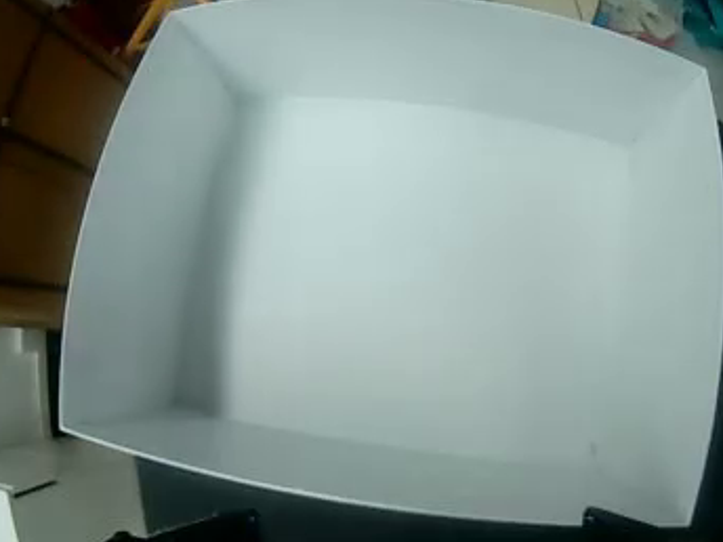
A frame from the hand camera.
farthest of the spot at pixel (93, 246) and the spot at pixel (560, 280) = the spot at pixel (560, 280)
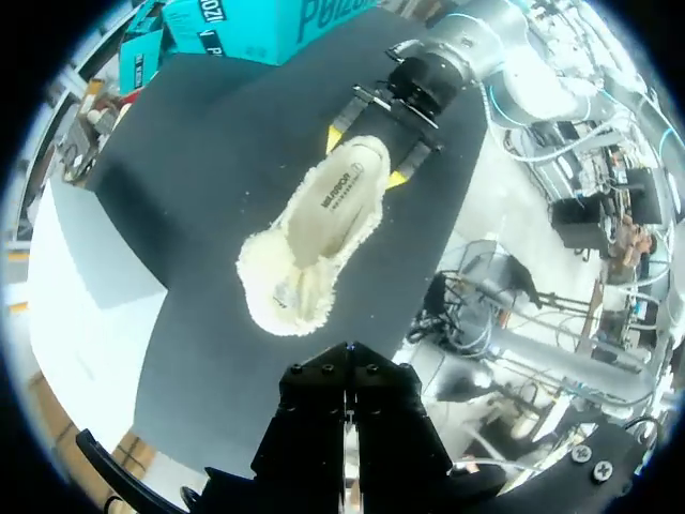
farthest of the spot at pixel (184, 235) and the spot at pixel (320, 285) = the spot at pixel (184, 235)
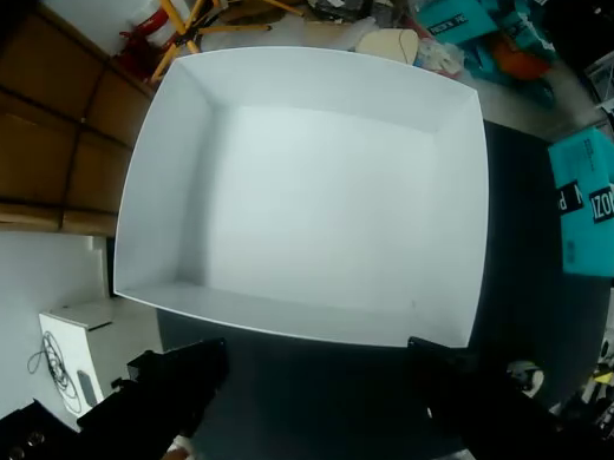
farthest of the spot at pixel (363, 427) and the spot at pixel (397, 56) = the spot at pixel (397, 56)
